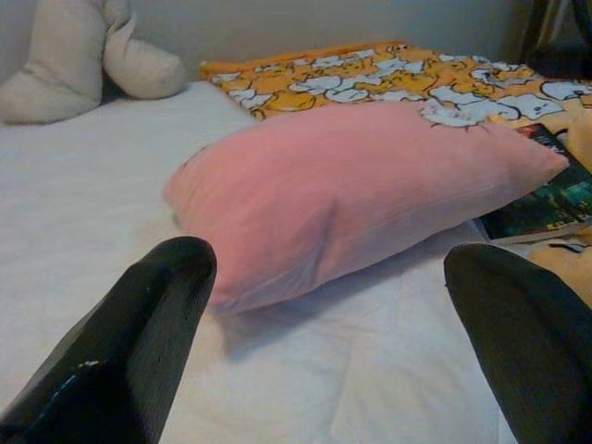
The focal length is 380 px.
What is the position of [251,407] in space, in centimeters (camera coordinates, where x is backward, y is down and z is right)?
(-29.0, 14.4, -4.0)

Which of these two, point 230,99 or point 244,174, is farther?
point 230,99

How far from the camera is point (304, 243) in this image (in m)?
0.312

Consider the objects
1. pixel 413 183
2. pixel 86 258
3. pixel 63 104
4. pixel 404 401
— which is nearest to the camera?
pixel 404 401

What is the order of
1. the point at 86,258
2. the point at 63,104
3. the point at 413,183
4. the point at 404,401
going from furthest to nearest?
the point at 63,104
the point at 86,258
the point at 413,183
the point at 404,401

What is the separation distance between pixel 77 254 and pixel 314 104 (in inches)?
24.36

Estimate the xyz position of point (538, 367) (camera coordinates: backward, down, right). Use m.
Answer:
(-0.067, 0.026, 0.043)

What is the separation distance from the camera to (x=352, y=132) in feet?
1.211

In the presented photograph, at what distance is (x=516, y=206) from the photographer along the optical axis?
1.526 feet

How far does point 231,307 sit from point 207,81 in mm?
1054

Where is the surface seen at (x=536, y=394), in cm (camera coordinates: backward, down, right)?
(-6.8, 3.1, 4.3)

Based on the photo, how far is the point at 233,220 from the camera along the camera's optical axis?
30.2 cm

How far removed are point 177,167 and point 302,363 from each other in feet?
1.542

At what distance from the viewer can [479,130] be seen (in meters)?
0.403

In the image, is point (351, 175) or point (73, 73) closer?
point (351, 175)

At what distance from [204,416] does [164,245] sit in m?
0.244

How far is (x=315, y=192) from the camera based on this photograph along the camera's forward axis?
32.0 cm

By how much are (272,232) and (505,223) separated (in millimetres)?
310

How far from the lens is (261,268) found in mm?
293

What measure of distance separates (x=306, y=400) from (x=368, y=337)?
0.081 metres

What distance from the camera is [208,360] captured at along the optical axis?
0.324 metres

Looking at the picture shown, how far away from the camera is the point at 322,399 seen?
0.969ft

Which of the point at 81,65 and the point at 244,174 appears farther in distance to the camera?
the point at 81,65
